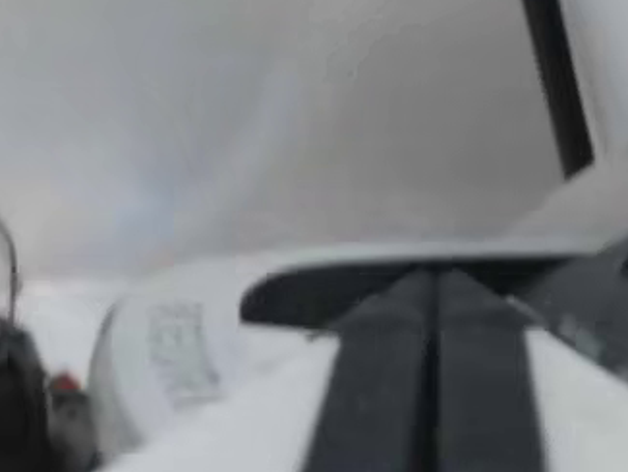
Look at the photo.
Let me know the depth of the surface at 400,211. A rough figure will do.
Answer: roughly 90 cm
Between the surface at 534,37 and the surface at 290,428, which is further from where the shot was taken?
Answer: the surface at 534,37
I'd like to know which is nearer the camera: the surface at 31,231 or the surface at 501,333.
Answer: the surface at 501,333
